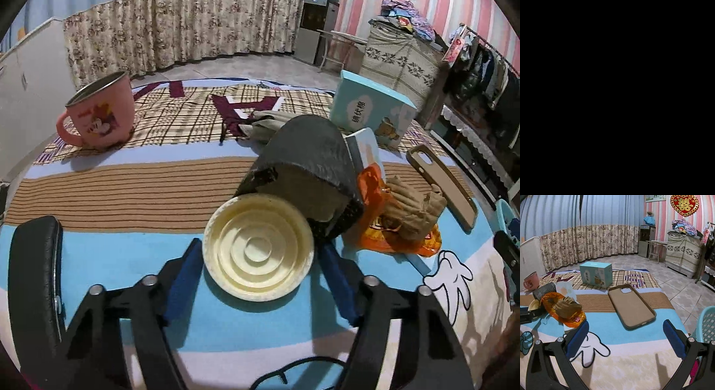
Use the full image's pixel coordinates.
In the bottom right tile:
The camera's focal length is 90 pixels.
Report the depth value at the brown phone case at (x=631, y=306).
219 millimetres.
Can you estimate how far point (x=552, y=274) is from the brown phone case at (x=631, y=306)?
457 millimetres.
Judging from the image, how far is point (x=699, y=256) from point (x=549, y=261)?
3242 millimetres.
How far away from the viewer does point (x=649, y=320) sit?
177 millimetres.
